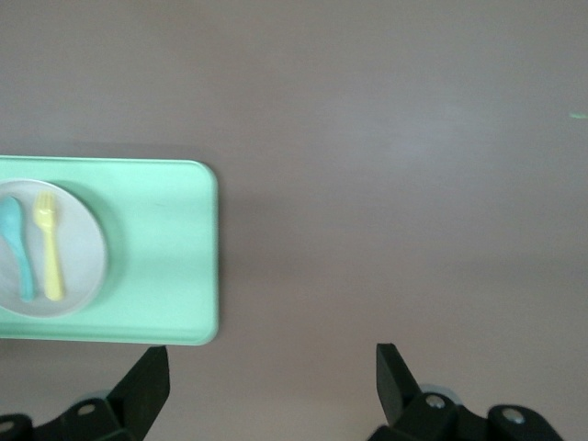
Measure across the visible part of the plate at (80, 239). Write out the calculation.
Real span ~ 18.7 cm
Edges: (53, 185), (53, 316)
Apparent span = 316 - 185 = 131 px
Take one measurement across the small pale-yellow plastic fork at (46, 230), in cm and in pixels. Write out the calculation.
Real span ~ 15.6 cm
Edges: (43, 192), (53, 301)
Apparent span = sqrt((53 - 43)**2 + (301 - 192)**2) = 109 px
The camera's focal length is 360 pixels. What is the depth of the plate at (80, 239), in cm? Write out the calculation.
Depth = focal length * real span / apparent span = 360 * 18.7 / 131 = 51.4 cm
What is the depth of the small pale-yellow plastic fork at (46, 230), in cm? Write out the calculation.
Depth = focal length * real span / apparent span = 360 * 15.6 / 109 = 51.5 cm
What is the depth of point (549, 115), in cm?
46.3
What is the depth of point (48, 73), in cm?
47.0
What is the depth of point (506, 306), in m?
0.506
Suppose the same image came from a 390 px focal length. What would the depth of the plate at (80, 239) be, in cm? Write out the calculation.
Depth = focal length * real span / apparent span = 390 * 18.7 / 131 = 55.7 cm
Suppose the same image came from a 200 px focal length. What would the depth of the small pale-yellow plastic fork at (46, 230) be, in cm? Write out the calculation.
Depth = focal length * real span / apparent span = 200 * 15.6 / 109 = 28.6 cm
